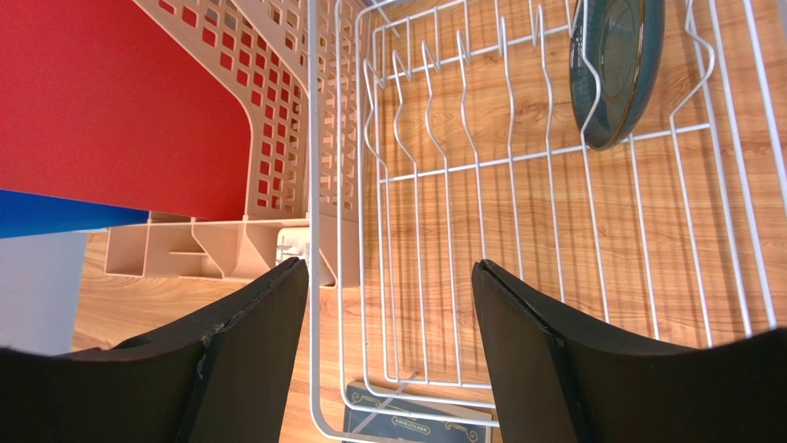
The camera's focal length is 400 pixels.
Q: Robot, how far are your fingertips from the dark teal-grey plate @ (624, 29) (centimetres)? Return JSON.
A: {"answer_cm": 21.7}
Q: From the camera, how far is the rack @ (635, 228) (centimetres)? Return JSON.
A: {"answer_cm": 31.5}
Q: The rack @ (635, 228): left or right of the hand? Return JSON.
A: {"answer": "right"}
